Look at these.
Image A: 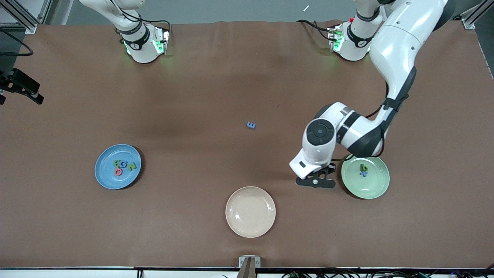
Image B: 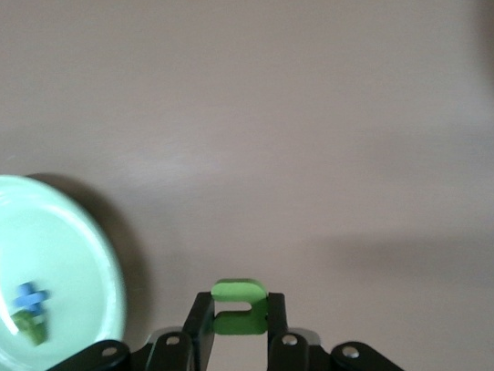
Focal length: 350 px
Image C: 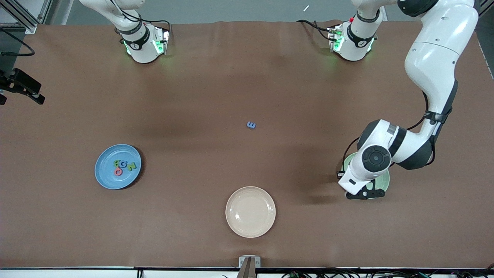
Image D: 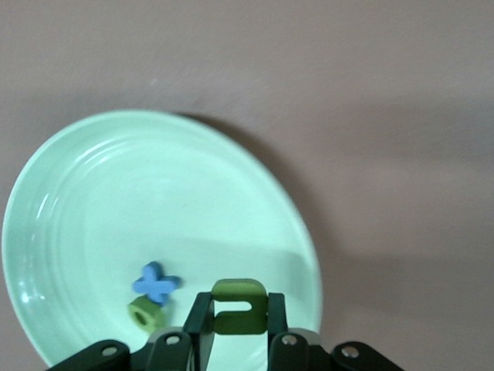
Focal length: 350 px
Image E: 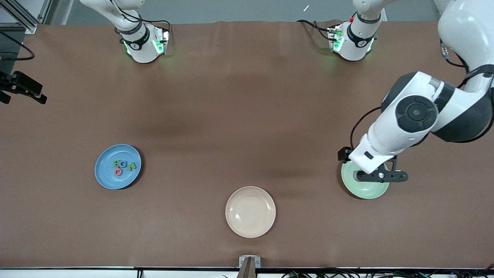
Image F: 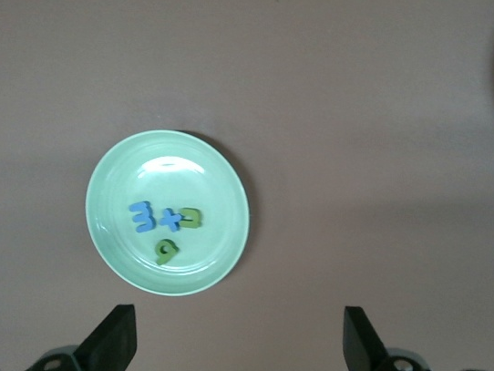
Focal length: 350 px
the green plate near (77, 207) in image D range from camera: 9.2 in
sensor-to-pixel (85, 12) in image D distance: 8.4 in
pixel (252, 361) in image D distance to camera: 8.5 in
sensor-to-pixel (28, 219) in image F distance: 18.8 in
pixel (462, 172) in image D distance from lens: 6.9 in
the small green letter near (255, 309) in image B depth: 6.1 in
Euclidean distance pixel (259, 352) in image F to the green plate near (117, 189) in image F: 10.9 in
